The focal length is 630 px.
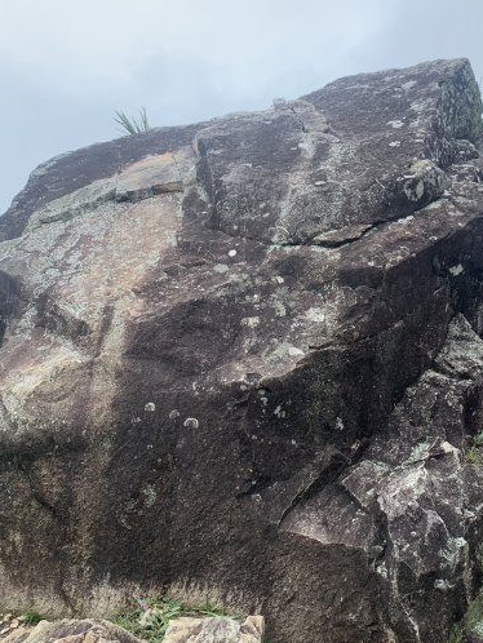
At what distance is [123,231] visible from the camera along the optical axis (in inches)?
302

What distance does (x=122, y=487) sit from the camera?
5567 millimetres

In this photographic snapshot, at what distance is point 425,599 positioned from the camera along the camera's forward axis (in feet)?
15.1

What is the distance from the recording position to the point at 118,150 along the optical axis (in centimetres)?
1021

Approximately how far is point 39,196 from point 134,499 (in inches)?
221

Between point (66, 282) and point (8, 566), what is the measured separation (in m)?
3.00

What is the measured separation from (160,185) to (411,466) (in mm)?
4897

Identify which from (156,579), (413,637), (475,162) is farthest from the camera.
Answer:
(475,162)

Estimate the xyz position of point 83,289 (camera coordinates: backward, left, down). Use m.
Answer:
(-6.89, 1.70, -0.34)

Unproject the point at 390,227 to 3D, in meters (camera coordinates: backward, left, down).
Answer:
(-6.59, -1.55, -0.97)

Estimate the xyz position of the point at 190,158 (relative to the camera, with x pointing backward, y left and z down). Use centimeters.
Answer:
(-901, 72, -230)

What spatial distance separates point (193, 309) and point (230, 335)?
1.58ft

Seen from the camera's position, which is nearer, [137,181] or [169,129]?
[137,181]

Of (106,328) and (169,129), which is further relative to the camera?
(169,129)

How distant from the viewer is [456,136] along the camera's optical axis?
8663 millimetres

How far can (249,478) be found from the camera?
17.9ft

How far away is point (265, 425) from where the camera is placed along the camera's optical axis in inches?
220

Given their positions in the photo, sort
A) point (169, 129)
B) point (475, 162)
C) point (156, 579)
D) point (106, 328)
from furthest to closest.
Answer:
point (169, 129) → point (475, 162) → point (106, 328) → point (156, 579)

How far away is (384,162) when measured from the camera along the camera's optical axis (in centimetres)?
715

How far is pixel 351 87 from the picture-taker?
978 centimetres

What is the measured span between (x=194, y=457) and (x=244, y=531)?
2.52ft

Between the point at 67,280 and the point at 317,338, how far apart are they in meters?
2.97

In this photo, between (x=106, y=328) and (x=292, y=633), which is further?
(x=106, y=328)
